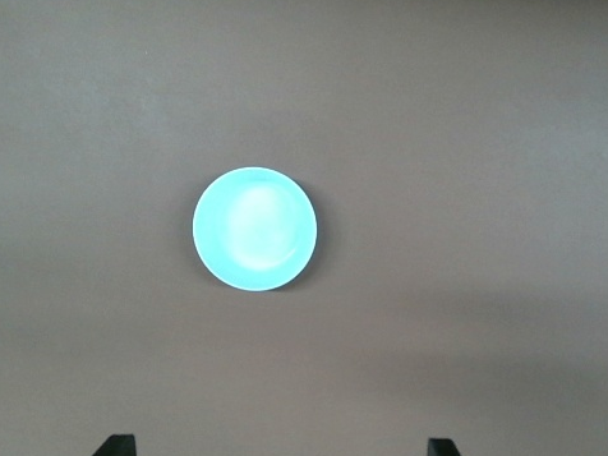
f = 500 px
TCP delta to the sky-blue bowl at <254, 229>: left: 5.2 cm, up: 6.0 cm, forward: 36.0 cm
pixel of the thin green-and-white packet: thin green-and-white packet not visible
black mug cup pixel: not in frame
